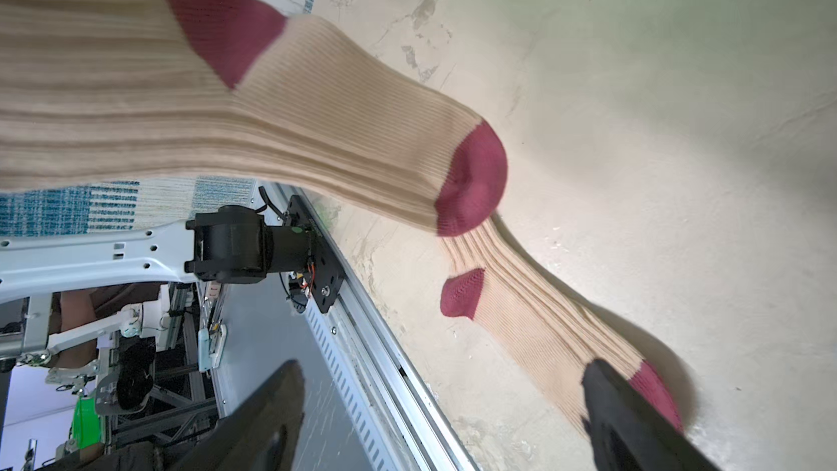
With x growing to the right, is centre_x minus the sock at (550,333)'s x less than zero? yes
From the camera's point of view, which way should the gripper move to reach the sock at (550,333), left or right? right
